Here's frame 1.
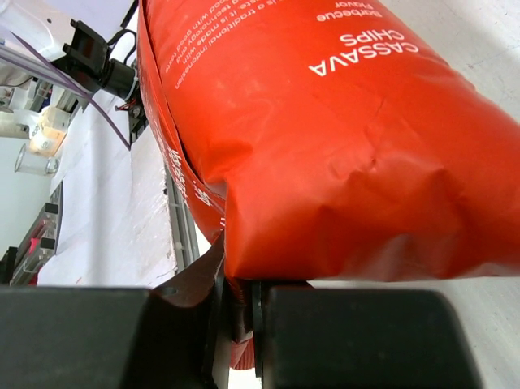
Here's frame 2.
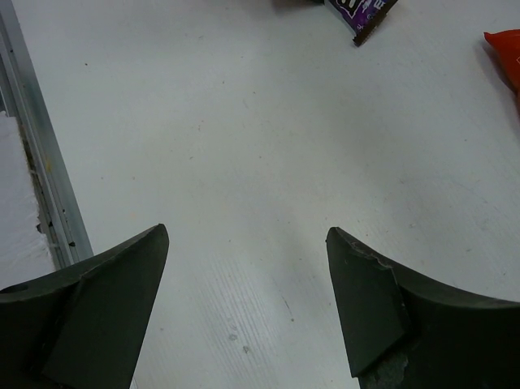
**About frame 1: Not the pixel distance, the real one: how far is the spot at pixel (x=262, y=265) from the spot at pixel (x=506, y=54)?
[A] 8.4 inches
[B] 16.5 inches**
A

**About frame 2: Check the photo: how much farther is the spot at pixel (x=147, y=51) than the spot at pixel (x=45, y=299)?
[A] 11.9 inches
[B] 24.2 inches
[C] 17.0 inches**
A

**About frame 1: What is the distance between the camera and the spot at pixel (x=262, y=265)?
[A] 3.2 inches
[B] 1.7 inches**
A

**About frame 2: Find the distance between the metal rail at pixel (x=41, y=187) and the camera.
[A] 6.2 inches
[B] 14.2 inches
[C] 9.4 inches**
B

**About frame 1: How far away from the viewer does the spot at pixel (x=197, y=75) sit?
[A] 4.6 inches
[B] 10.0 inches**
A

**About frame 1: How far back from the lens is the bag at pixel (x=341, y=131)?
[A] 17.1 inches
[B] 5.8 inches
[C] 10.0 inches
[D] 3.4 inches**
D

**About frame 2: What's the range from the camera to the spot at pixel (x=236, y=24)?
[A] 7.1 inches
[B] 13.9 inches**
B

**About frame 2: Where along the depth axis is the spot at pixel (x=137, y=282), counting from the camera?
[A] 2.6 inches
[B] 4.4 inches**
B

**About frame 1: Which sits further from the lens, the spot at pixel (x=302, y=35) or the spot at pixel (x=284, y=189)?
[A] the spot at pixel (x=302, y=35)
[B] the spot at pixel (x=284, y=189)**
A

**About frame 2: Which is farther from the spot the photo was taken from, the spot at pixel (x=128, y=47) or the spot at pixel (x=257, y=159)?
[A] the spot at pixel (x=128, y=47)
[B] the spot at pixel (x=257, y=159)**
A

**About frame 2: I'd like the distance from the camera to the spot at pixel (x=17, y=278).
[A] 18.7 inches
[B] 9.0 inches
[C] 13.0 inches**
C

